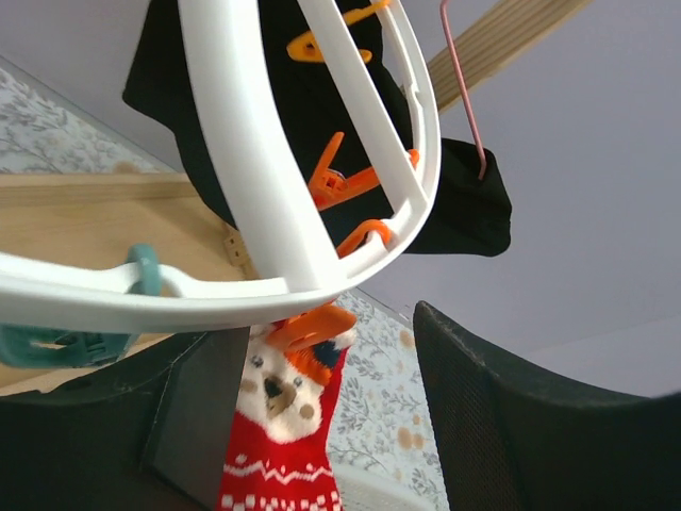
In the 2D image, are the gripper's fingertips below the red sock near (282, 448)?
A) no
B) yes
A

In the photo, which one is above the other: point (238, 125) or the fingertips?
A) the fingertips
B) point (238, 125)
B

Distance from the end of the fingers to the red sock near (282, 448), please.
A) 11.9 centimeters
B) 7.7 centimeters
B

